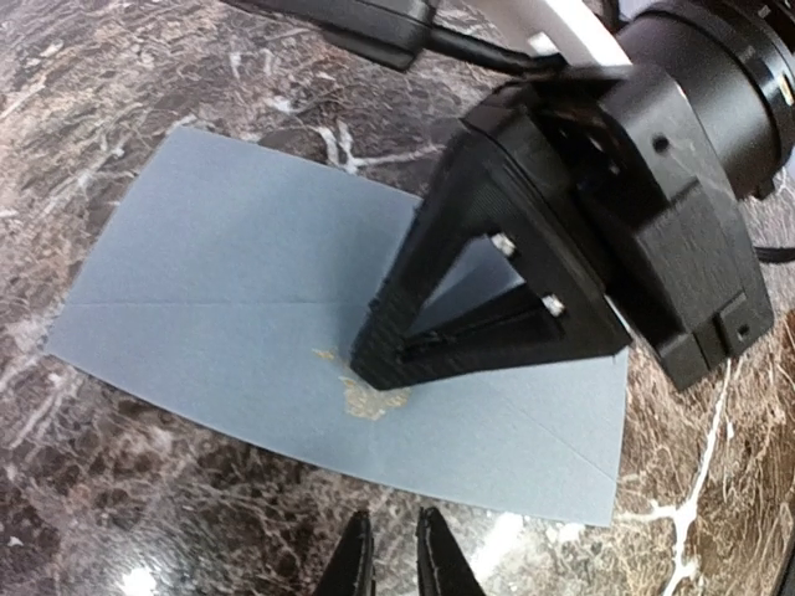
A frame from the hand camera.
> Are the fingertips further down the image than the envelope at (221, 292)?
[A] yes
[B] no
A
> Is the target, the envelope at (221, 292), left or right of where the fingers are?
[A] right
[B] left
B
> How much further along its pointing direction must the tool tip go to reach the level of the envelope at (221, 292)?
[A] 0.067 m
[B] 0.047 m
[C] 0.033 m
A
